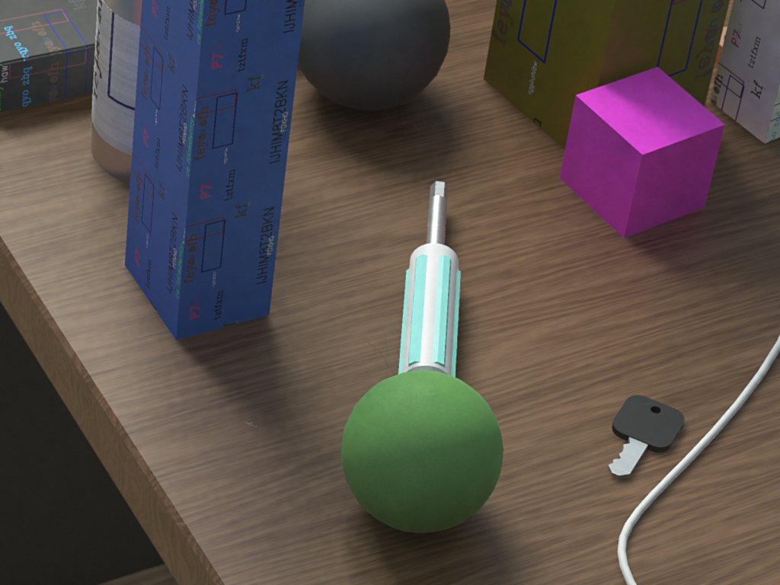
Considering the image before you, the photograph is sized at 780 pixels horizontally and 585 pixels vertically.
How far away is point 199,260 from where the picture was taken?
0.996 m

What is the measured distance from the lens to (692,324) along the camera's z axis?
1.059 m

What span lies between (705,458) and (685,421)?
20 millimetres

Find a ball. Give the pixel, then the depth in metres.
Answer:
(422,452), 0.919 metres

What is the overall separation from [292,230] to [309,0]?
100 millimetres

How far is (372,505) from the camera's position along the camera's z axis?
933mm

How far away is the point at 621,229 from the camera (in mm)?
1094

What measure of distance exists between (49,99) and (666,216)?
0.258 m

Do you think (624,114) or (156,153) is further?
(624,114)

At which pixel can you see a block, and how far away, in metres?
(640, 151), 1.068 metres

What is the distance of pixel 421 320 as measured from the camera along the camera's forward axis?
1014mm

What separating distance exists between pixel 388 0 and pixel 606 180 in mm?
114

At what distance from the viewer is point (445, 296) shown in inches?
40.34

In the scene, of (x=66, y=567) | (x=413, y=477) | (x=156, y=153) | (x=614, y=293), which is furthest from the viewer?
(x=66, y=567)

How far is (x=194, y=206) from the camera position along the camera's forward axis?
0.976m

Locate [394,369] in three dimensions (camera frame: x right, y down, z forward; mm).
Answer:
(2, 29, 1020)

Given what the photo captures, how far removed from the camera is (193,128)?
3.121 ft

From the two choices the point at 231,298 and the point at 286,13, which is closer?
the point at 286,13

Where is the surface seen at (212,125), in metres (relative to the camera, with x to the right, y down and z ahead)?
(-0.063, -0.059, 0.955)
